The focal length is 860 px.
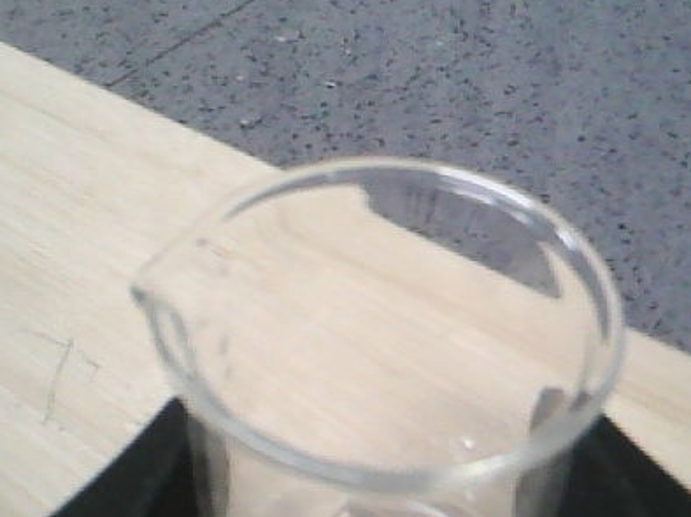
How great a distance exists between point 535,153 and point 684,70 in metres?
0.07

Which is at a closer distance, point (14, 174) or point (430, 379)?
point (430, 379)

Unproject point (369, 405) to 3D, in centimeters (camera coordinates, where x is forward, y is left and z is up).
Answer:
(16.7, -0.5, -2.8)

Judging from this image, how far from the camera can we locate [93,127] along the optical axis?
8.99 inches

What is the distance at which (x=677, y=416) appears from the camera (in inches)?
6.21

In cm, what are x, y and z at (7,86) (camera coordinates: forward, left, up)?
(24.1, 9.3, 4.8)

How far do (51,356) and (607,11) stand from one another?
22.4 centimetres

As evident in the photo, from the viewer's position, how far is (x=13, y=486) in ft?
0.51

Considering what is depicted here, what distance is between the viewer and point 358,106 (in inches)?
10.31

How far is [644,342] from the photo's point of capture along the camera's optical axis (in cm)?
17.1

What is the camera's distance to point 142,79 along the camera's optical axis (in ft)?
0.90

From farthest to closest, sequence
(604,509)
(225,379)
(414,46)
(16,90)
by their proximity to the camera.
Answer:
(414,46) > (16,90) > (225,379) > (604,509)

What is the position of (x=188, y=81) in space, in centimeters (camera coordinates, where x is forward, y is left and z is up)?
(27.3, 5.0, 5.6)

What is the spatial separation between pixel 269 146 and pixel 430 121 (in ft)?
0.16

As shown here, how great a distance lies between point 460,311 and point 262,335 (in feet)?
0.14

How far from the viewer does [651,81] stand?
26.8 centimetres

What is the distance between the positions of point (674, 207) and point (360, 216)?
0.280 ft

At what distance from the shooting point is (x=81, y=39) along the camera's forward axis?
0.29 meters

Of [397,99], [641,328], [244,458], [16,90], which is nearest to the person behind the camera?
[244,458]

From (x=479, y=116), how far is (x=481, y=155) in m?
0.02

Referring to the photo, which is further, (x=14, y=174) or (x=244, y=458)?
(x=14, y=174)

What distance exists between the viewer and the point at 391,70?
0.28 meters

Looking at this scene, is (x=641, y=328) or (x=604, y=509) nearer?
(x=604, y=509)
